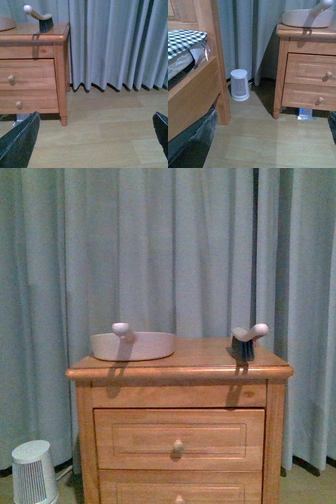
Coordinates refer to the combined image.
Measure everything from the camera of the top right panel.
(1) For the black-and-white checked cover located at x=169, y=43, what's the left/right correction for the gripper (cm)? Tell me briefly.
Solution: Roughly 23.5 cm to the left for the black-and-white checked cover located at x=169, y=43.
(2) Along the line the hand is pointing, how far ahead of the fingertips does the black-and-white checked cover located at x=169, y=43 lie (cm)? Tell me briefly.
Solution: About 27.5 cm, forward only.
